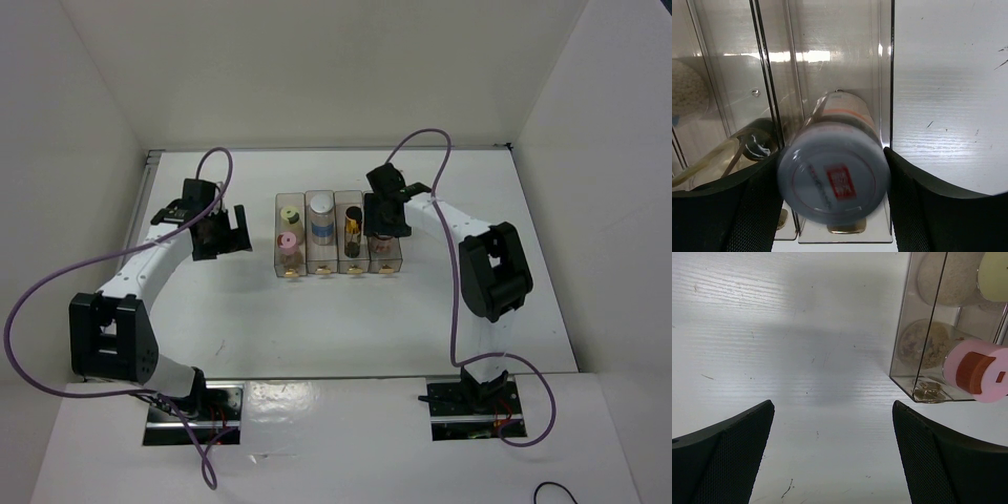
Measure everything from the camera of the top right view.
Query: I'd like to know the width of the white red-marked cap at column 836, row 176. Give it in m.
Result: 0.058 meters
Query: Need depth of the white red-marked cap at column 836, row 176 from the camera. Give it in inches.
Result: 4.2 inches
